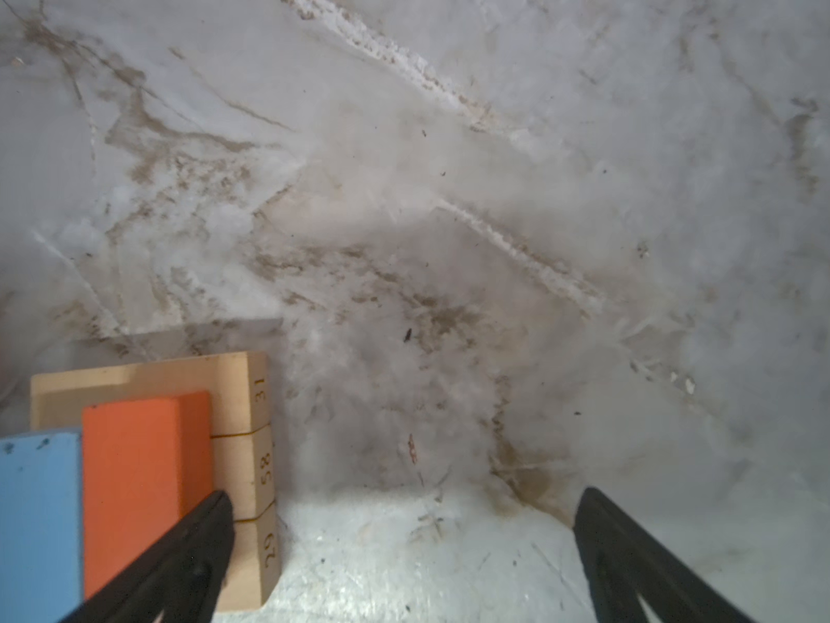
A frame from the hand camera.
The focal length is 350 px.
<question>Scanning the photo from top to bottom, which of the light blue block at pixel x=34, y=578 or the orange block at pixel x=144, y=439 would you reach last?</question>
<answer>the light blue block</answer>
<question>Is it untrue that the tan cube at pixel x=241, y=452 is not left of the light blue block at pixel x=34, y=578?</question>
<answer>no</answer>
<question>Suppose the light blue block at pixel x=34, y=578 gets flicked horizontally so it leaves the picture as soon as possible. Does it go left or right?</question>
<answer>left</answer>
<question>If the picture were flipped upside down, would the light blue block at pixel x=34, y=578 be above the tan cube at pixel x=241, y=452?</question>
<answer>yes</answer>
